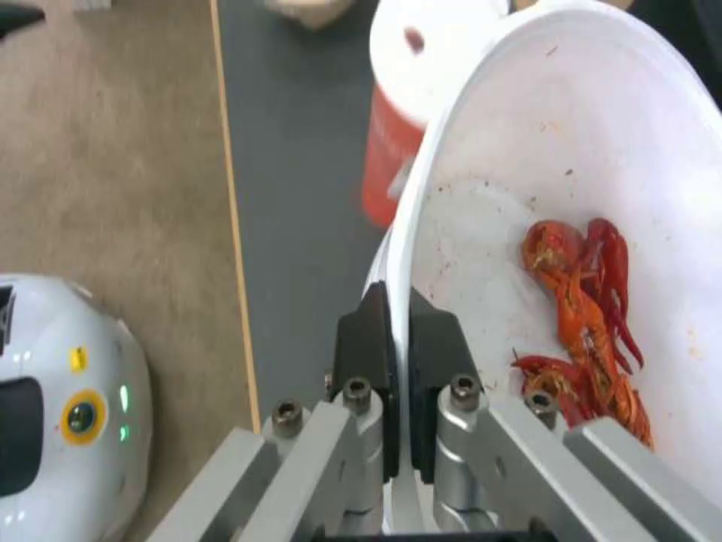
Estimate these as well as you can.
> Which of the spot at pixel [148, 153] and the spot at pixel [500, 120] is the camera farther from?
spot at pixel [148, 153]
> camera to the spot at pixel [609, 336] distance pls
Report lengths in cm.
21
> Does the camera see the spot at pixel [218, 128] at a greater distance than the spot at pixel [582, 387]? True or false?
True
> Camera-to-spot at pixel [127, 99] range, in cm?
124
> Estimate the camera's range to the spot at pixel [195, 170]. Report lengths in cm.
122
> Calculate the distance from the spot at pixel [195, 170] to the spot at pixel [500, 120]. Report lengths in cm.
123
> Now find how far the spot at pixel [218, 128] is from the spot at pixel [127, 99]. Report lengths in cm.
31
